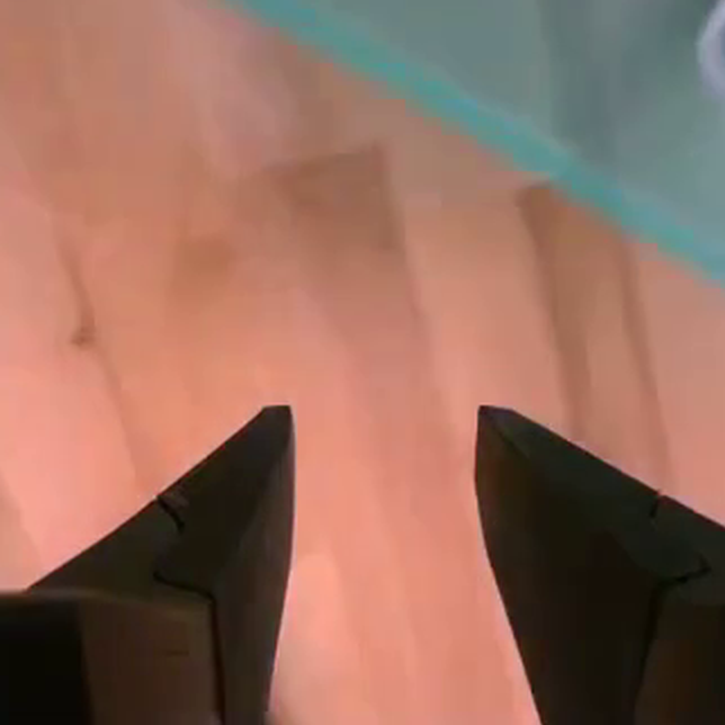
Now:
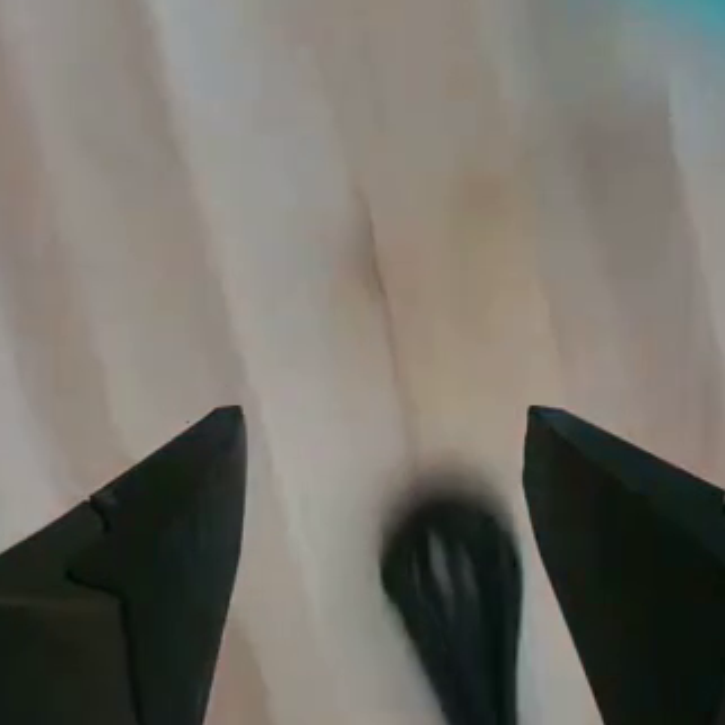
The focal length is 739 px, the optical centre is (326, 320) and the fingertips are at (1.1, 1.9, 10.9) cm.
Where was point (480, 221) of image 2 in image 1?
[196, 283]
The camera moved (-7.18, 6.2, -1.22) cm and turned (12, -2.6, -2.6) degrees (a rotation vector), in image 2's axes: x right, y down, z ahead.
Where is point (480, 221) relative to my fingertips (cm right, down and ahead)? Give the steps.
Same point in image 1: (196, 283)
Lens distortion: small
Without the rotation = (196, 283) rotated by (-12, 2.6, 2.6) degrees = (228, 433)
Parallax in x = 228 - 480 = -252 px
Pixels from centre = 228 - 326 = -98 px
Depth = (focal length * move right - pixels from centre * move ahead) / parallax = (739 * (-7.18) - (-98) * (-1.22)) / (-252) = (-5306.02 - 119.56) / (-252) = -5425.58 / (-252) = 21.5 cm
Right of the camera = (x - centre x) * depth / focal length = (480 - 326) * 21.5 / 739 = 4.5 cm
Down from the camera = (y - centre y) * depth / focal length = (221 - 320) * 21.5 / 739 = -2.9 cm
Offset = (right, down, depth) - fingertips = (4.5, -2.9, 21.5) - (1.1, 1.9, 10.9) = (3.4, -4.8, 10.6) cm
Between the fingers? no
